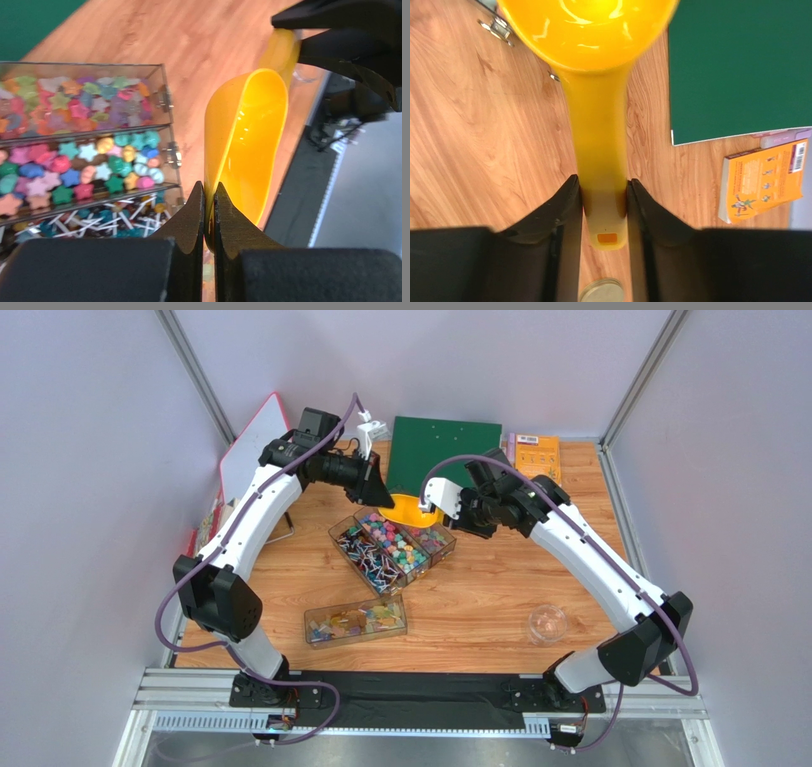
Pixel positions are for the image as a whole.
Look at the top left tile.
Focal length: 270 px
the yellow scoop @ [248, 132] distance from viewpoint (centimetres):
19.8
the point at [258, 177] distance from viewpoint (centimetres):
18.7
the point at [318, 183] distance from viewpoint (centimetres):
56.1
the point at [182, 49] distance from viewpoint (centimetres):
44.2
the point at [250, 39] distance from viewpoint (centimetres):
50.8
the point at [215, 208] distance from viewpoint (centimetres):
10.7
